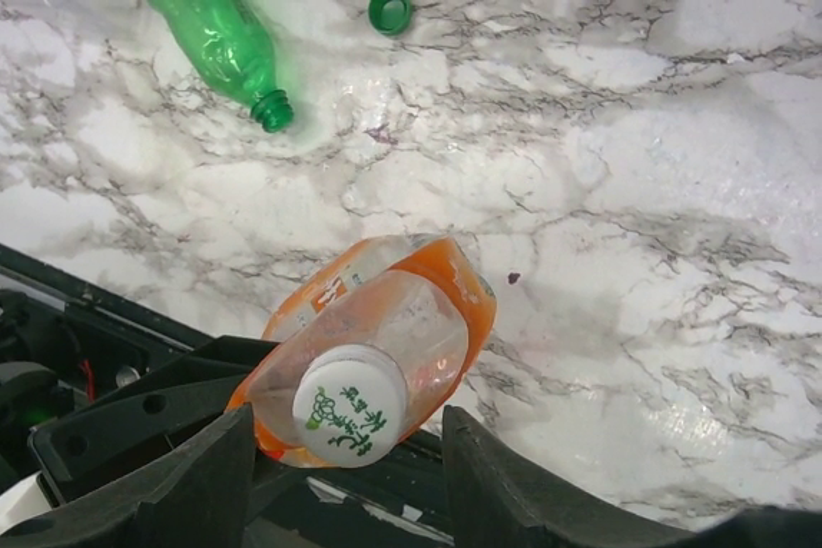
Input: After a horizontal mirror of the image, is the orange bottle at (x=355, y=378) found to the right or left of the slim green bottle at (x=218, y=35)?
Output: Left.
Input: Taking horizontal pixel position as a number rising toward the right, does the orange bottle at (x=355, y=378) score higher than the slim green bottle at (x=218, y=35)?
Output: Yes.
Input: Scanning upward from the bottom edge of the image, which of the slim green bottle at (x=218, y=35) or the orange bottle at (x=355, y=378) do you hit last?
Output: The slim green bottle.
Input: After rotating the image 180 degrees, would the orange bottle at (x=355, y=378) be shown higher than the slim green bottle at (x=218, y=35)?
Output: Yes.
